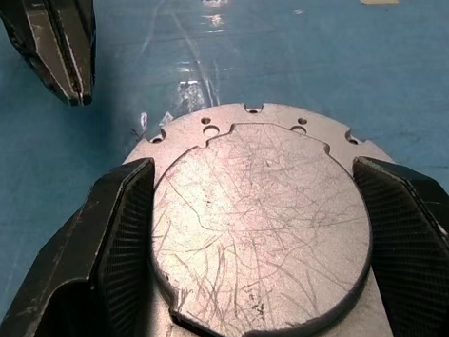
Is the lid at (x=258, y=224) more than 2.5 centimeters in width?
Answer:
Yep.
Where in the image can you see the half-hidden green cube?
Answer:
No half-hidden green cube in view.
